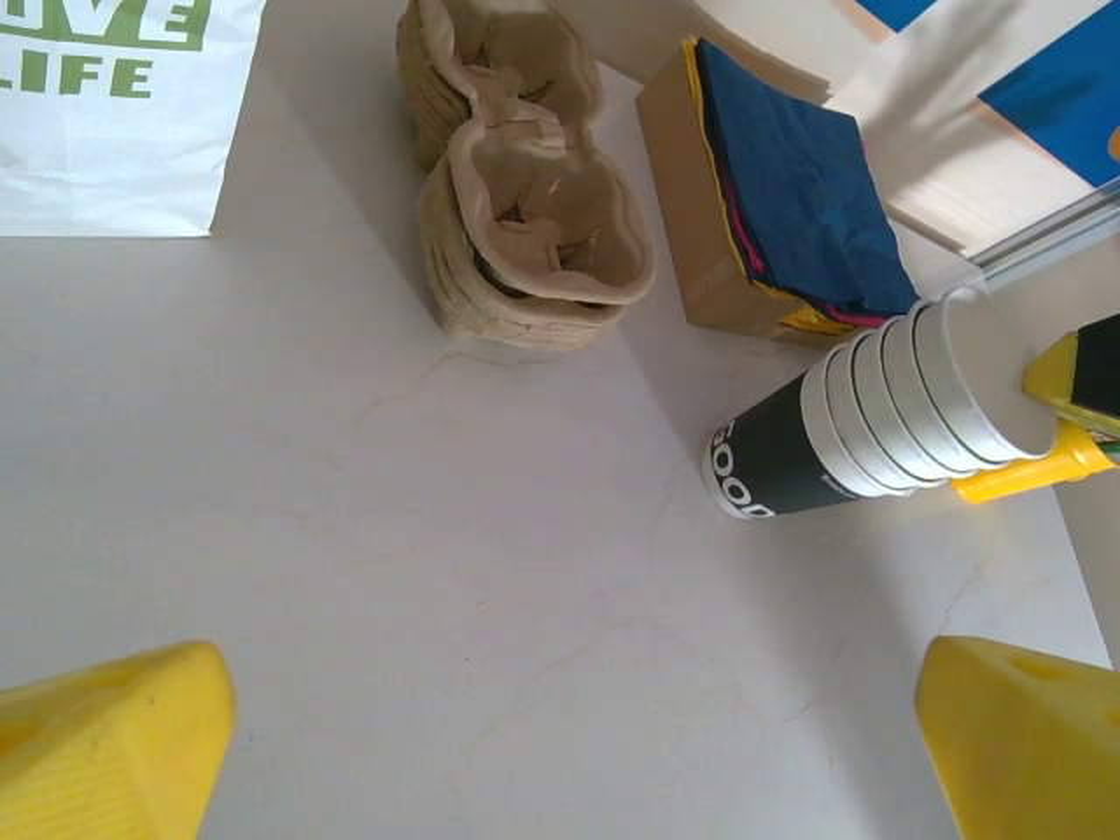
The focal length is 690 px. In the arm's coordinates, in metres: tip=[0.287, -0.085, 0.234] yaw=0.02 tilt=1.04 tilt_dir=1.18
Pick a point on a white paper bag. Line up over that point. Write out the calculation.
White paper bag: at (123, 91)
Going straight down, the gripper lands at: (249, 730)
Error right in the picture ≈ -0.092 m
Error up in the picture ≈ 0.183 m
Picture right, in the arm's axes = (cos(yaw), sin(yaw)) = (cos(0.02), sin(0.02)) = (1.000, 0.020)
Picture up, in the arm's axes = (-sin(yaw), cos(yaw)) = (-0.020, 1.000)
Move = error right × picture right + error up × picture up = -0.092 × (1.000, 0.020) + 0.183 × (-0.020, 1.000) = (-0.096, 0.181) m
New position = tip + move = (0.287, -0.085) + (-0.096, 0.181) = (0.191, 0.096) m
Length of the move = √((-0.096)² + 0.181²) = 0.205 m
Lined up before the move (within 0.02 m)? 0.205 ≥ 0.02, so no
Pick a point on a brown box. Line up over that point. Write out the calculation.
Brown box: at (721, 298)
Going straight down, the gripper lands at: (249, 730)
Error right in the picture ≈ 0.241 m
Error up in the picture ≈ 0.267 m
Picture right, in the arm's axes = (cos(yaw), sin(yaw)) = (cos(0.02), sin(0.02)) = (1.000, 0.020)
Picture up, in the arm's axes = (-sin(yaw), cos(yaw)) = (-0.020, 1.000)
Move = error right × picture right + error up × picture up = 0.241 × (1.000, 0.020) + 0.267 × (-0.020, 1.000) = (0.236, 0.272) m
New position = tip + move = (0.287, -0.085) + (0.236, 0.272) = (0.523, 0.187) m
Length of the move = √(0.236² + 0.272²) = 0.360 m
Lined up before the move (within 0.02 m)? 0.360 ≥ 0.02, so no
